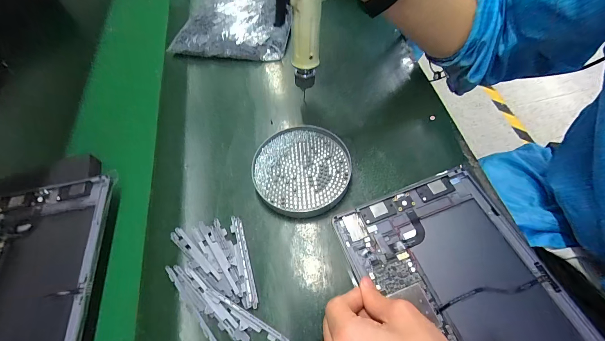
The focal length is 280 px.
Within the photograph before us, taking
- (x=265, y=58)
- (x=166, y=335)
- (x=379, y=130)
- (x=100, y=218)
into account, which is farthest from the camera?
(x=265, y=58)

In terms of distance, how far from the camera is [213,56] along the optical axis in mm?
449

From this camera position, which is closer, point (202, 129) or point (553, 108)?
point (202, 129)

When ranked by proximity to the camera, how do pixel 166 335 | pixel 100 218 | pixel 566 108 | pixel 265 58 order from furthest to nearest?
pixel 566 108 > pixel 265 58 > pixel 100 218 > pixel 166 335

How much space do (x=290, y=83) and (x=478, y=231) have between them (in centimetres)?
30.6

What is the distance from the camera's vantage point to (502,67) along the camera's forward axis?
35.7cm

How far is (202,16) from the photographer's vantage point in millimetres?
456

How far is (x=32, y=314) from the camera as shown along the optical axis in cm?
26.8

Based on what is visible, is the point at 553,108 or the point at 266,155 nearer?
the point at 266,155

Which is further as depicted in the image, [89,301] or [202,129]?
[202,129]

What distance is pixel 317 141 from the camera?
13.97 inches

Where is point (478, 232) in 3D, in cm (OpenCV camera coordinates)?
(18.2, 6.4, 29.0)

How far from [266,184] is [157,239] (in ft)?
0.437

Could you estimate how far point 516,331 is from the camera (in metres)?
0.245

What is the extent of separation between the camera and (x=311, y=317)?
0.259 m

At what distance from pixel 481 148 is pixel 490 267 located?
1.065 metres

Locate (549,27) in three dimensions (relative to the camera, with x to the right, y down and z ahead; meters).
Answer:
(0.257, -0.149, 0.292)

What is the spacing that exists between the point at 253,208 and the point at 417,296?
0.621 feet

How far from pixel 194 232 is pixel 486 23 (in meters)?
0.404

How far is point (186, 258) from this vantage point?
11.40 inches

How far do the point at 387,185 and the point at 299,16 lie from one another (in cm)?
21.0

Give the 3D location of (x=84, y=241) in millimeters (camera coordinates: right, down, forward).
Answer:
(-231, 75, 298)

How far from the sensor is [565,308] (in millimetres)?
246
